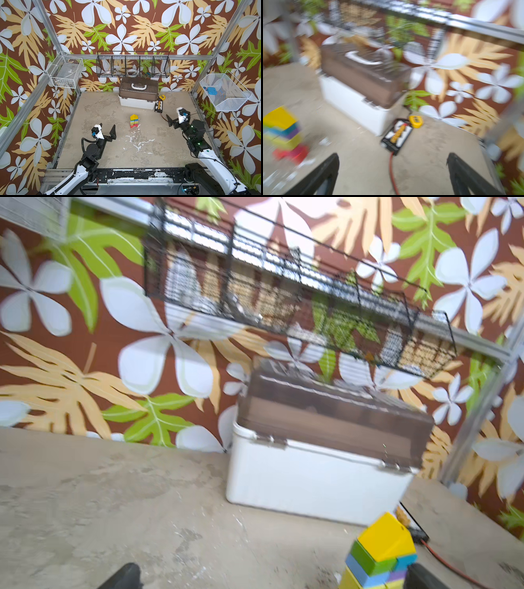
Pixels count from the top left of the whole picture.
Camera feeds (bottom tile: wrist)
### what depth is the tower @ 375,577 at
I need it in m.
Looks like 0.251 m.

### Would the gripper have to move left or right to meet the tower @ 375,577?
Hmm, right.

